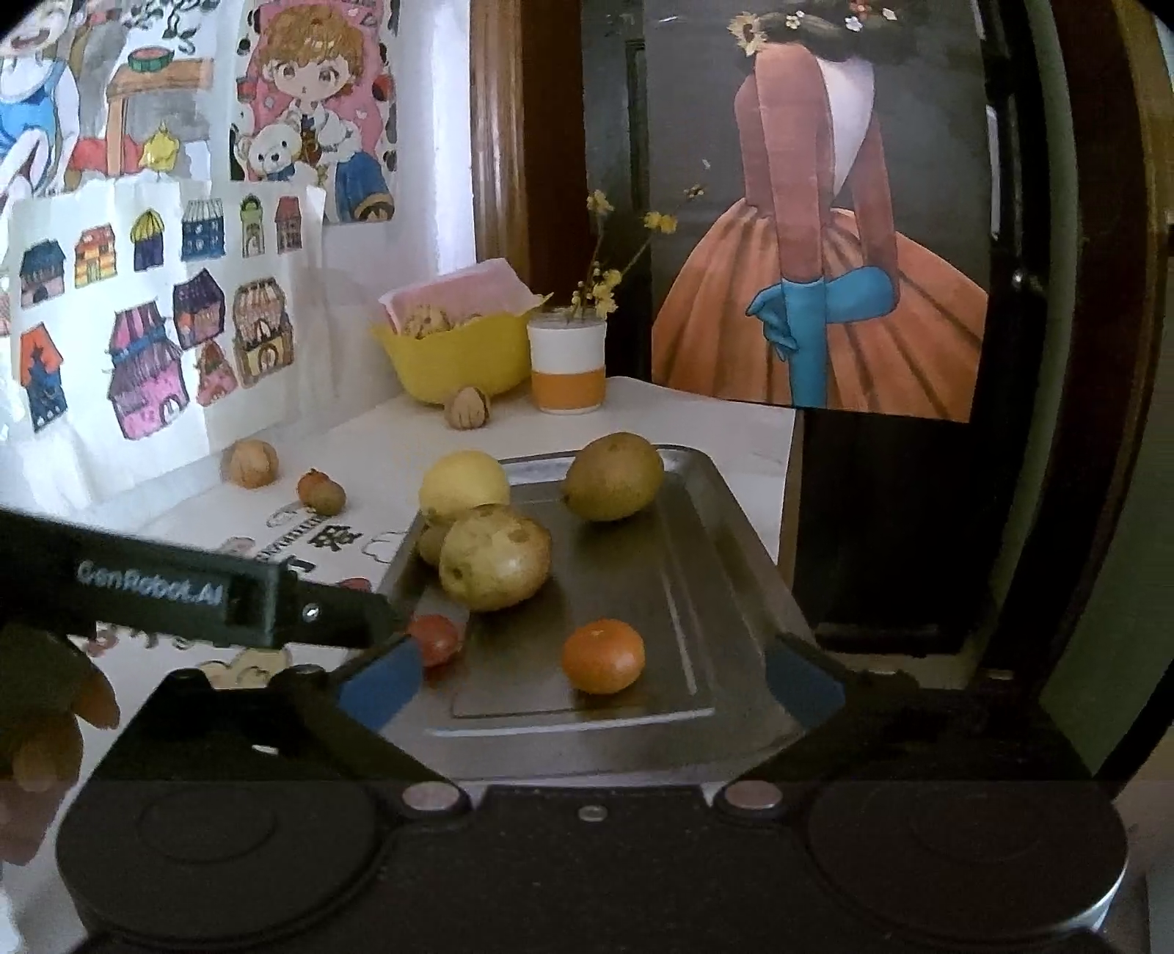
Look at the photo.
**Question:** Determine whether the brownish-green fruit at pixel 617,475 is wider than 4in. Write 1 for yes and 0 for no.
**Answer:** 0

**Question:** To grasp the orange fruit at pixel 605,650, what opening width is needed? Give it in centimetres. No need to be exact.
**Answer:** 3cm

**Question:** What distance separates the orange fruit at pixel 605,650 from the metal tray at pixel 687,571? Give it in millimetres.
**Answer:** 99mm

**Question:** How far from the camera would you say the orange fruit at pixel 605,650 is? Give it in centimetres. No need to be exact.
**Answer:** 21cm

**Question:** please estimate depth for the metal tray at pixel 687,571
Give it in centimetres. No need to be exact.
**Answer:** 29cm

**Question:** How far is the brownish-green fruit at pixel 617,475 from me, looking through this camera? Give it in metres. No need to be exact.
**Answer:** 0.32m

